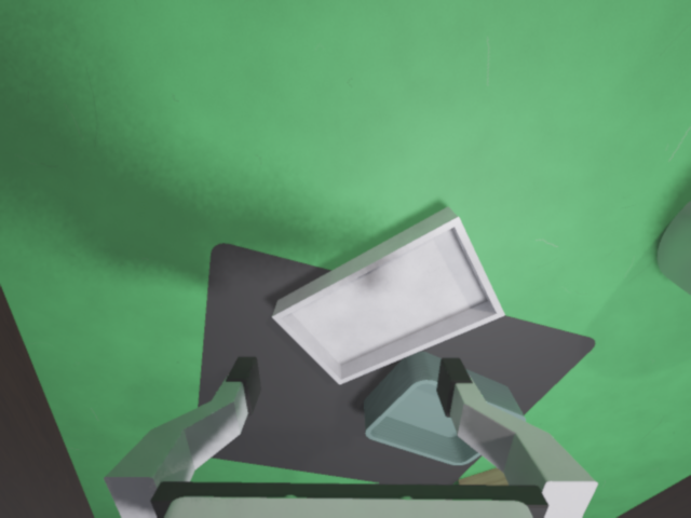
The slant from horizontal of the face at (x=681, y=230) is 83°.
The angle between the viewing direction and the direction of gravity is 30°.
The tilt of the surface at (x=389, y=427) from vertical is 0°.
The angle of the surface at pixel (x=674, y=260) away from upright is 7°.
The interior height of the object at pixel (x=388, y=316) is 0.6 inches.
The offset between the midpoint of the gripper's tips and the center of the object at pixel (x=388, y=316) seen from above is 1.2 inches.
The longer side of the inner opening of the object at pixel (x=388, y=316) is 5.1 inches.
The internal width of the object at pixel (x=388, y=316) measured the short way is 3.1 inches.
